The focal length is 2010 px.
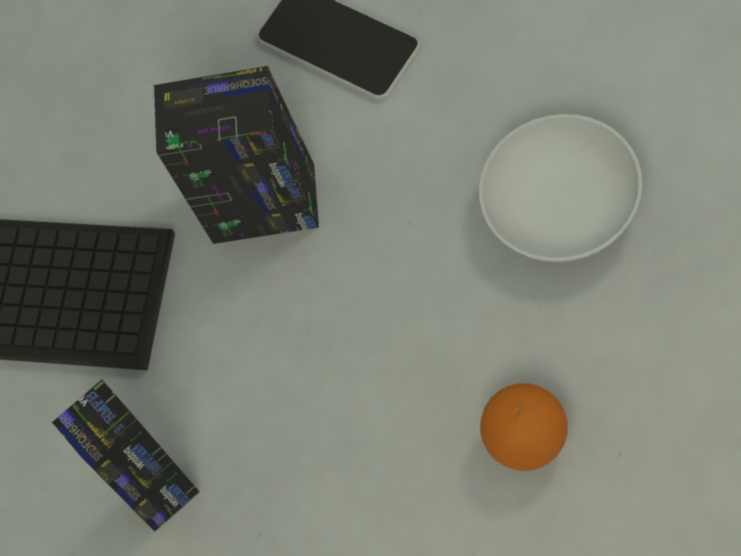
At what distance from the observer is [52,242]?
1781mm

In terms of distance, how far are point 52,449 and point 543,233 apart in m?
0.46

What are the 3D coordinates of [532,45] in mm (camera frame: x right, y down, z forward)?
(144, -206, 1789)

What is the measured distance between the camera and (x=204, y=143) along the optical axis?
160.4cm

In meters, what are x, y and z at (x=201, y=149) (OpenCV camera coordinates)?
(-0.136, -0.103, 1.611)

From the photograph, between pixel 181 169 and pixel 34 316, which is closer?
pixel 181 169

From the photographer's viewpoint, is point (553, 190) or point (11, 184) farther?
point (11, 184)

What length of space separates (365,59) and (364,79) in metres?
0.02

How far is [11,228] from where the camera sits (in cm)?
179.5

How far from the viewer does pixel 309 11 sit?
1838mm

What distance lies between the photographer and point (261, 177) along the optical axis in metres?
1.66

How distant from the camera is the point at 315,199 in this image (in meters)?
1.76

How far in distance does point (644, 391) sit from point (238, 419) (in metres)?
0.34

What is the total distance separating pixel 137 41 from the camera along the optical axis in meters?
1.87

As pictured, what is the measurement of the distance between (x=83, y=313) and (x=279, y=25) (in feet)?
1.06

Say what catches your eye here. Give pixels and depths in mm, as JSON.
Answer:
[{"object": "box", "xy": [236, 154], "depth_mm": 1624}]

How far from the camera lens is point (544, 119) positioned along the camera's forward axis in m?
1.71
